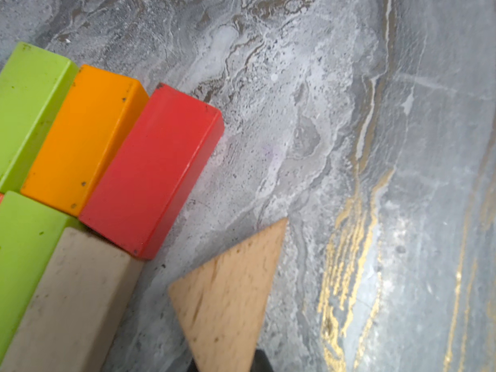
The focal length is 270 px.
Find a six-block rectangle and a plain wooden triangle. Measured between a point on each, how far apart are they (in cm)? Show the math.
Six-block rectangle: pixel (37, 219), depth ~ 10.0 cm
Plain wooden triangle: pixel (226, 303), depth ~ 8.6 cm
Offset across the image ~ 7.4 cm
Depth offset = 10.0 - 8.6 = 1.4 cm
Distance = sqrt(offset across the image**2 + depth offset**2) = sqrt(7.4**2 + 1.4**2) = 7.5 cm
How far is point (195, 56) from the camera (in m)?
0.125
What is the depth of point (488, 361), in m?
0.089
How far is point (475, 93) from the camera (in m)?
0.108
